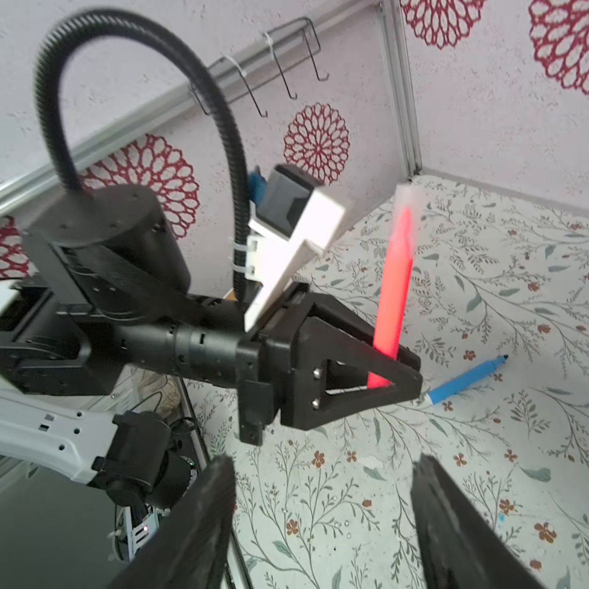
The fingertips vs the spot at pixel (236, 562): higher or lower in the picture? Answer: higher
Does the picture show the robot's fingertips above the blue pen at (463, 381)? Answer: no
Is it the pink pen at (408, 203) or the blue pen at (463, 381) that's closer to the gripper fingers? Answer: pink pen
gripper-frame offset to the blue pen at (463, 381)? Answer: right by 0.187 m, down by 0.214 m, forward by 0.272 m
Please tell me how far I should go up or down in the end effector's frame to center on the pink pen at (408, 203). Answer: up by 0.046 m
